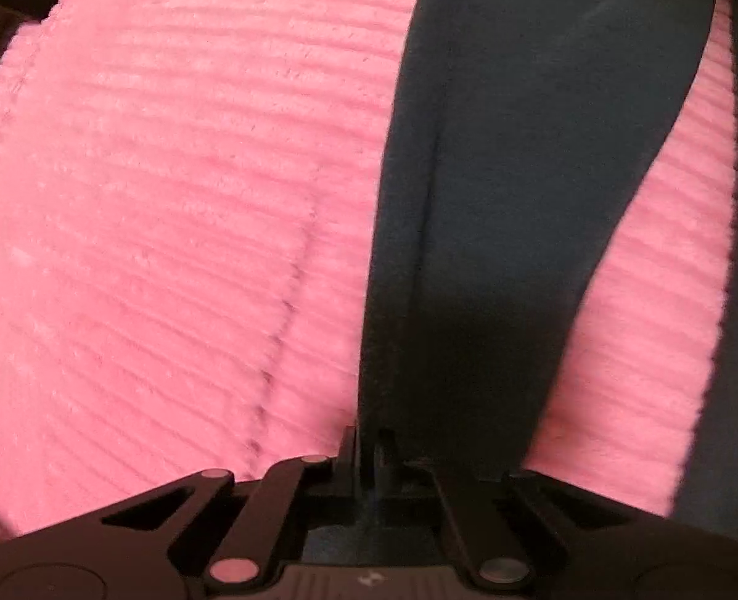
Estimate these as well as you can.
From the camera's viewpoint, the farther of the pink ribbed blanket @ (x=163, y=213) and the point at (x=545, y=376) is the pink ribbed blanket @ (x=163, y=213).
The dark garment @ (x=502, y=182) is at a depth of 19.0 centimeters.
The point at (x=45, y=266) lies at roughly 27.7 centimeters from the camera.
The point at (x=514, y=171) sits 19.0 centimeters from the camera.
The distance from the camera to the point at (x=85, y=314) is 26.3 centimeters.
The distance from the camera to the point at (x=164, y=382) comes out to 24.6 centimeters.
